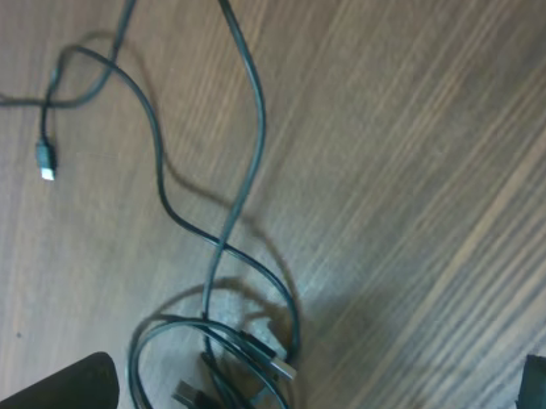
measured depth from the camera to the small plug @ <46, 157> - 28 cm
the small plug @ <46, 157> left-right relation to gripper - left
